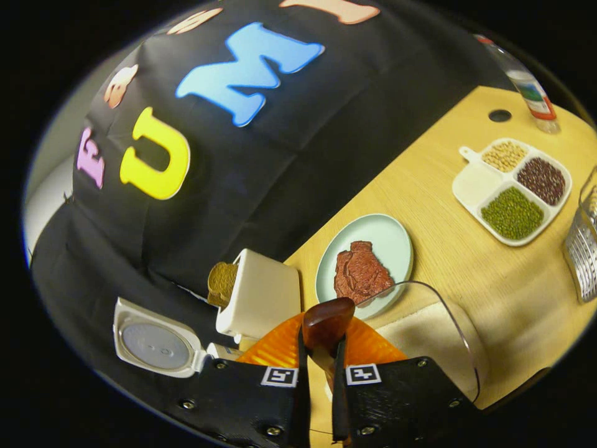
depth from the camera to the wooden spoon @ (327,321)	0.082 metres.
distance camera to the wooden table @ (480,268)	0.152 metres.
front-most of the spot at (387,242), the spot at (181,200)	The spot at (387,242).
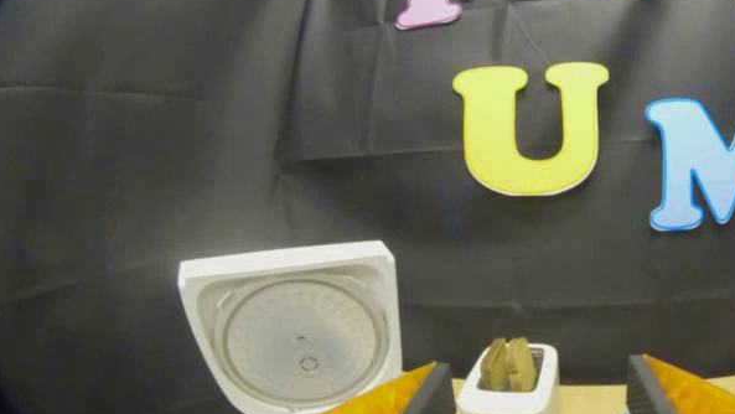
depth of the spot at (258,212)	1.082 metres.
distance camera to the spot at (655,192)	0.656 metres.
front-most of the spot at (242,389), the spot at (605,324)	The spot at (242,389).
